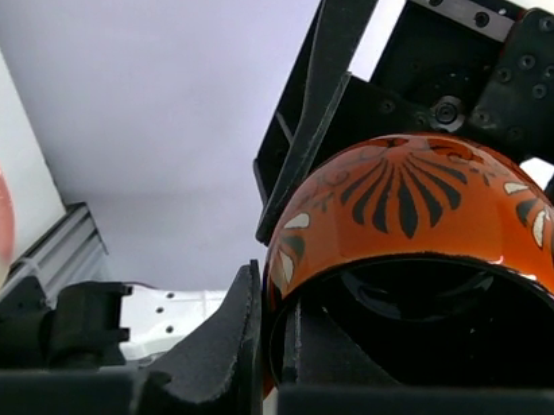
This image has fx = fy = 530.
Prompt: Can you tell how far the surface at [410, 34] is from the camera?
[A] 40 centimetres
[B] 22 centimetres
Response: B

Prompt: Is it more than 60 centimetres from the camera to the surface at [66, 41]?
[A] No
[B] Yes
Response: B

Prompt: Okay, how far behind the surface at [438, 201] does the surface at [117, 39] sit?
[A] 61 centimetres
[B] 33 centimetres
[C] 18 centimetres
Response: A

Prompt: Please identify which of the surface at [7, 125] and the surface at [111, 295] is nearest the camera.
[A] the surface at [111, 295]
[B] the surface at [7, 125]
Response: A

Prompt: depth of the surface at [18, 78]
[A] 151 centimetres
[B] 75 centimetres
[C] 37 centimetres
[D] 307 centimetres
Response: B

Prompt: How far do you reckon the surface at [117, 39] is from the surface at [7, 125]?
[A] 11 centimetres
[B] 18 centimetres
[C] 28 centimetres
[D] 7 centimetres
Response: B

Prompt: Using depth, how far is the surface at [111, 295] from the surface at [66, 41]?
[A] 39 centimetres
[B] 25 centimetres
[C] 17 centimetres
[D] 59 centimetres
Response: A

